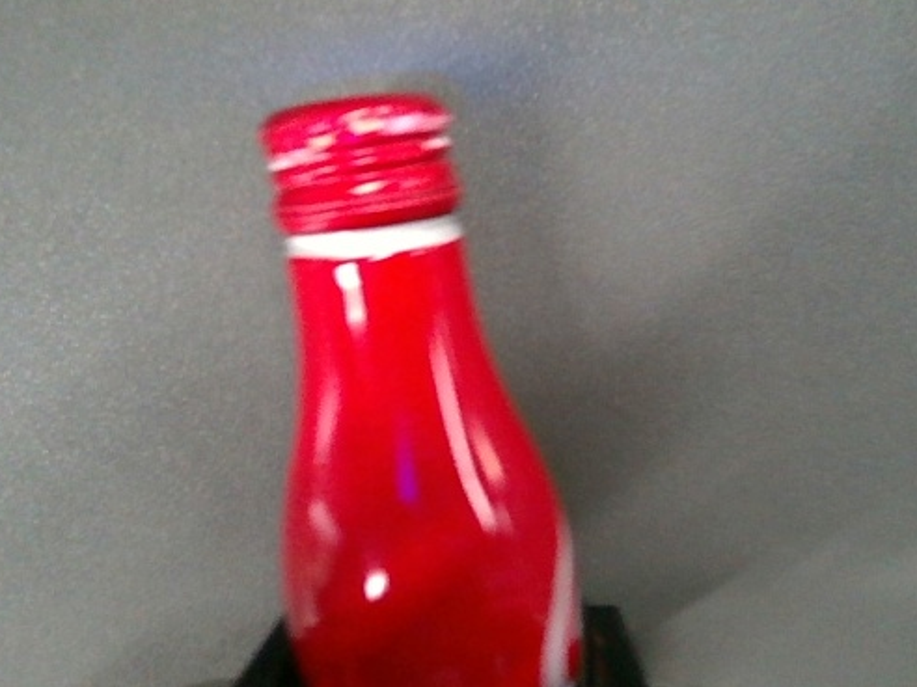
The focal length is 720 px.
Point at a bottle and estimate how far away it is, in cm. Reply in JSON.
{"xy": [429, 578], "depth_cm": 11.7}
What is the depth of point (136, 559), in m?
0.150
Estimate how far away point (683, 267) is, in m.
0.140
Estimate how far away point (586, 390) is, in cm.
14.7
